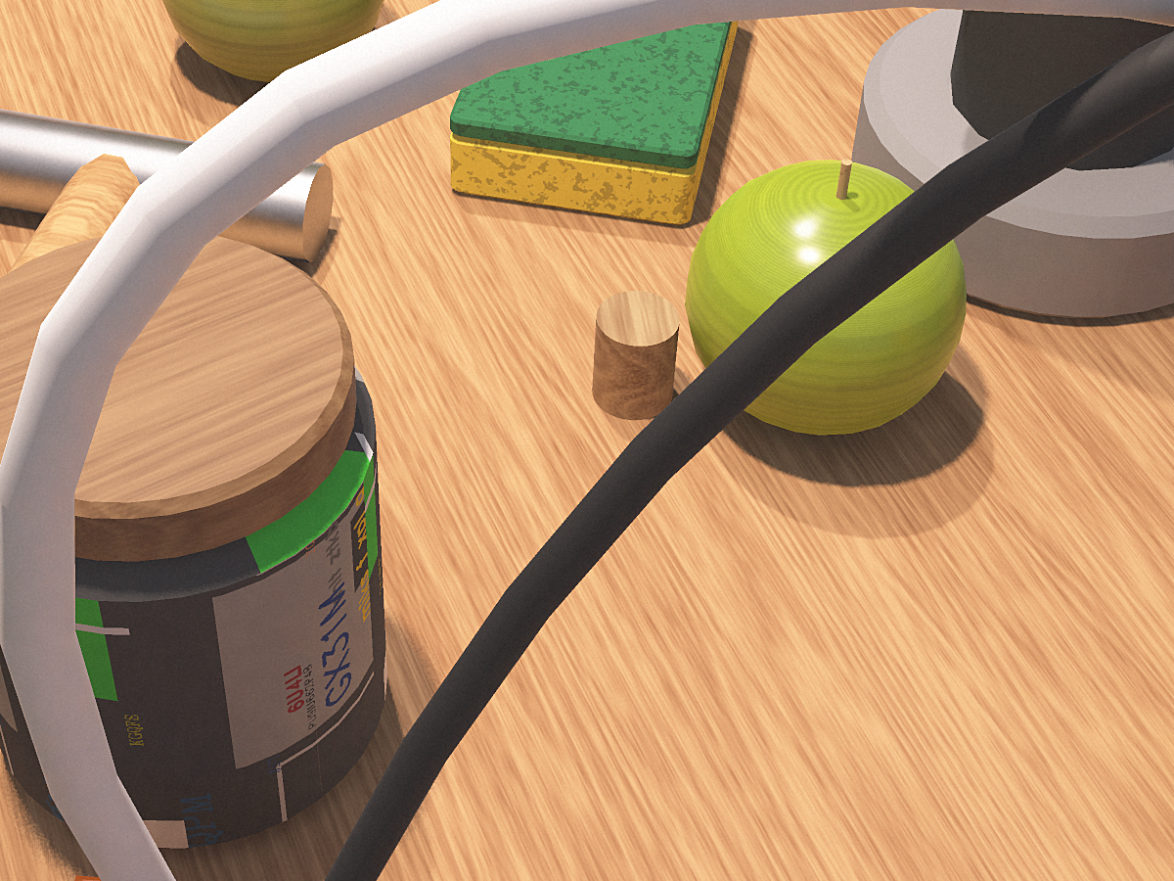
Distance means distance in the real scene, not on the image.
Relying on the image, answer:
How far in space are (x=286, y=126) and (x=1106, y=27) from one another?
1.128 feet

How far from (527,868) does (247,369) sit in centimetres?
12.3

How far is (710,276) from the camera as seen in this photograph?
0.490 metres

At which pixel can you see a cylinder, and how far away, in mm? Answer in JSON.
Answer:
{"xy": [635, 354], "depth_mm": 504}

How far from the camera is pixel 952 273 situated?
489 millimetres

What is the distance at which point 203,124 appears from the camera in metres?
0.600

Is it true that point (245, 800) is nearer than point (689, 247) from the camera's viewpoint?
Yes

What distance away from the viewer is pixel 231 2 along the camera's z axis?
0.575m

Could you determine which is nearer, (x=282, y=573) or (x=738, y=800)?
(x=282, y=573)

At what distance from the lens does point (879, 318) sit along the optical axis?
475 mm

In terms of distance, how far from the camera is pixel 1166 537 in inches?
19.61

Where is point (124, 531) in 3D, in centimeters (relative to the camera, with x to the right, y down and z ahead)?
(-8.0, 1.6, 35.5)

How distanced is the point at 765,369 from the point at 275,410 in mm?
139

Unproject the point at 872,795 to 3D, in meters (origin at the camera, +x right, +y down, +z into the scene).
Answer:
(0.062, 0.077, 0.441)

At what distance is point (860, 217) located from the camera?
0.480 meters

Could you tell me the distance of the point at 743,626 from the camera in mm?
473

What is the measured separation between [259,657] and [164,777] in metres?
0.037

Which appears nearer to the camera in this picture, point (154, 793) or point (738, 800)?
point (154, 793)
